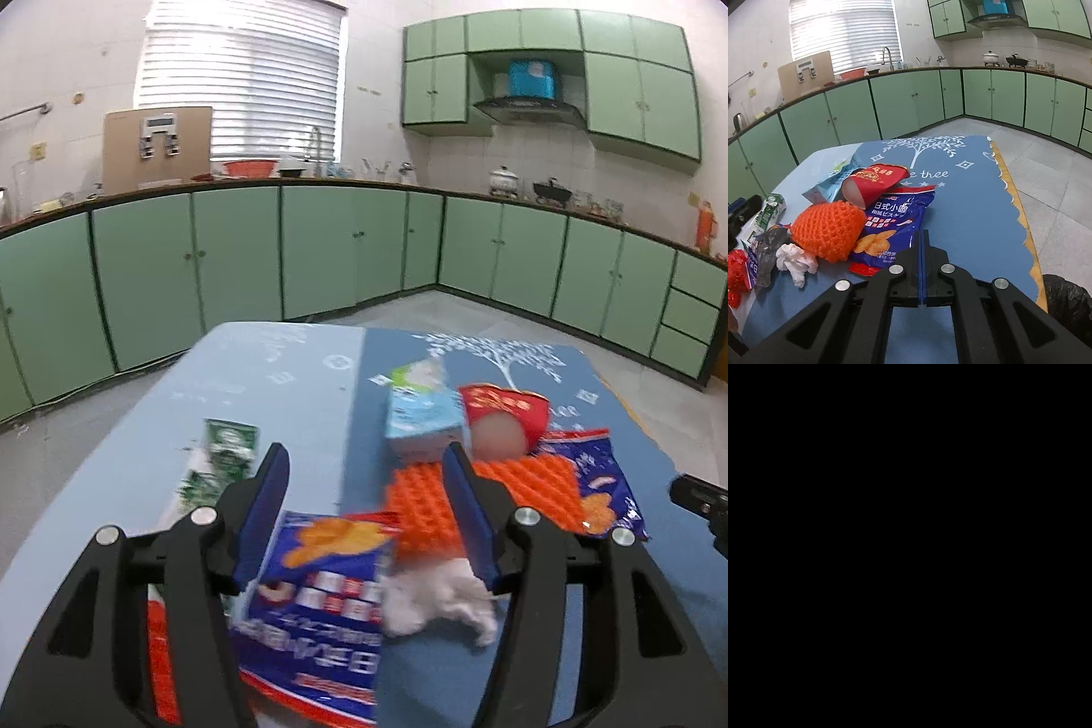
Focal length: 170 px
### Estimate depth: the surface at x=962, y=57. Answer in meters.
2.346m.

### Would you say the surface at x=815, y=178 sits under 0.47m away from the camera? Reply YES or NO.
YES.

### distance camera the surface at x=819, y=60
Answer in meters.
1.224m.

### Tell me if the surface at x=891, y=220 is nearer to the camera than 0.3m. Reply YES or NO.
YES.

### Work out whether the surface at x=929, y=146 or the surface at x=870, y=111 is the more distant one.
The surface at x=870, y=111.

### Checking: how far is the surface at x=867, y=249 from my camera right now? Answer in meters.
0.163m.

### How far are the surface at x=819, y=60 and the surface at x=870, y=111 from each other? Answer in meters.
0.815m.

